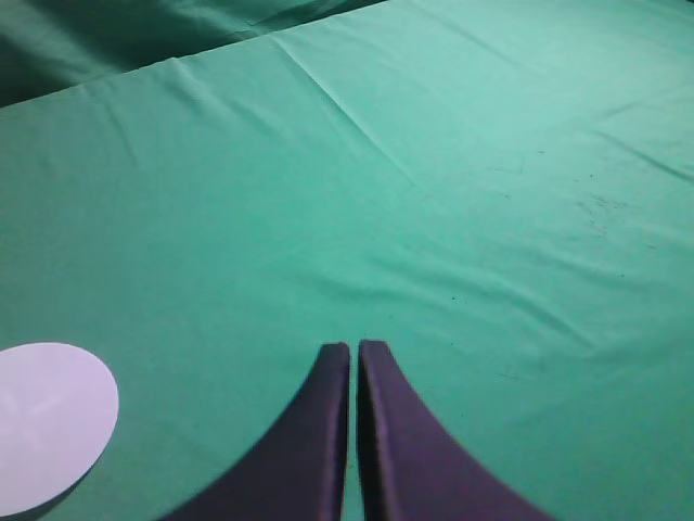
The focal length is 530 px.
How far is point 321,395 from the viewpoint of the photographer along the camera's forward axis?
0.092 meters

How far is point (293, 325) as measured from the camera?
404mm

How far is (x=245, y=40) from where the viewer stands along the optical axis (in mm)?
695

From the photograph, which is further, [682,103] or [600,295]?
[682,103]

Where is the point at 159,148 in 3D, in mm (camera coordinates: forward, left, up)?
(548, 191, 96)

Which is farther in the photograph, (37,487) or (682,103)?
(682,103)

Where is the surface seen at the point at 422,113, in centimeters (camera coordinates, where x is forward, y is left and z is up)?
(58.3, -8.2, 14.0)

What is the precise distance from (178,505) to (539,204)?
1.226 feet

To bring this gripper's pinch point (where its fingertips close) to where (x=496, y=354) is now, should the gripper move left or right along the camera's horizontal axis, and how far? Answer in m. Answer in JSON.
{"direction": "right", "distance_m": 0.105}

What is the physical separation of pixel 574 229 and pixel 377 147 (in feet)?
0.666

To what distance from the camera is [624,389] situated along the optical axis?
367 millimetres

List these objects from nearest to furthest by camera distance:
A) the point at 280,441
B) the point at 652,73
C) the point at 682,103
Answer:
the point at 280,441
the point at 682,103
the point at 652,73

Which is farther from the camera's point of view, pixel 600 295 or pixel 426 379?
pixel 600 295

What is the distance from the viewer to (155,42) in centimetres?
67.2

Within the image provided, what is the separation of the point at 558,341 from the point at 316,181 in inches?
10.07

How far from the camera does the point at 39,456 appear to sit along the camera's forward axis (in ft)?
1.103

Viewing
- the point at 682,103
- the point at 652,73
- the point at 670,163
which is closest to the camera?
the point at 670,163

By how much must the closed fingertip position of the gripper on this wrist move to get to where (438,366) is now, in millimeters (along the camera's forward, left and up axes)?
(259, -63, -56)

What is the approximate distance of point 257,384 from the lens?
0.372 meters

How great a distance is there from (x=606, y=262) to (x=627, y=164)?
0.134 meters

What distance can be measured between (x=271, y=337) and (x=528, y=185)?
0.920 ft

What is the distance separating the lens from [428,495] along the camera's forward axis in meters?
0.065

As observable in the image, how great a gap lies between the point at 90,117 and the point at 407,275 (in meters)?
0.394

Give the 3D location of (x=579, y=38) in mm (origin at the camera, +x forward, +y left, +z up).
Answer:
(684, -296, 259)

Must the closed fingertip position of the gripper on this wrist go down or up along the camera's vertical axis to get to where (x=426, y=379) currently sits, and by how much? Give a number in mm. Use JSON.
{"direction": "down", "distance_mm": 64}

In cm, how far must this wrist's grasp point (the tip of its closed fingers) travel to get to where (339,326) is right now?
28.4

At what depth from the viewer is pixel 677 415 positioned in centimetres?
35.4
